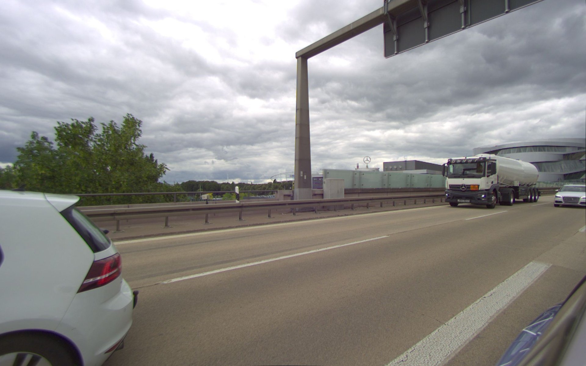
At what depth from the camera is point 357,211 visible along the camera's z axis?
46.5ft

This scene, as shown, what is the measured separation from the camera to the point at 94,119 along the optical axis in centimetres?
1052

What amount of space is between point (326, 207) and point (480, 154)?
10334 mm

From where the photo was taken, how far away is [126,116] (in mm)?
11678

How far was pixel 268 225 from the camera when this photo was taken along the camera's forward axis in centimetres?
1012

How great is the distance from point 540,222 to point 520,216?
1.94 metres

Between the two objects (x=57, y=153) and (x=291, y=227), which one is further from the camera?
(x=57, y=153)

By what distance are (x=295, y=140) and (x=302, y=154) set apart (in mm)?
743

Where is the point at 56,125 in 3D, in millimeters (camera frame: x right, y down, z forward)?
(-7971, -1771, 10368)

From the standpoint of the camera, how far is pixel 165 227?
8.97m

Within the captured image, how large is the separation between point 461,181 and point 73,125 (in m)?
19.5

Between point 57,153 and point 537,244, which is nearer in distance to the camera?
point 537,244

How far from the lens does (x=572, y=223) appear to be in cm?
1081

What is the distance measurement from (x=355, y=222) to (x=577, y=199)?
1690cm

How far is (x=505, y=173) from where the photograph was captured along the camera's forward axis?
1994 cm

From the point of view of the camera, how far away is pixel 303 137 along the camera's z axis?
14.2 m

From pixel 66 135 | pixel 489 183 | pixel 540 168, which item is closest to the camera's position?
pixel 66 135

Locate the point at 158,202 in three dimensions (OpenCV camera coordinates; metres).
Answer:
(-4.33, 0.74, 10.04)

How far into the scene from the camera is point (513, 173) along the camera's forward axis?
2068 centimetres

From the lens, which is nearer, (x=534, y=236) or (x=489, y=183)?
(x=534, y=236)

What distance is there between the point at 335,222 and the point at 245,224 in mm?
3264

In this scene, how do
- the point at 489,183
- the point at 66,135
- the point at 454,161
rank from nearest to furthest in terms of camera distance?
the point at 66,135
the point at 489,183
the point at 454,161

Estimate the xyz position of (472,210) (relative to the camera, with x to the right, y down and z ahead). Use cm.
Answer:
(939, 153, 1550)
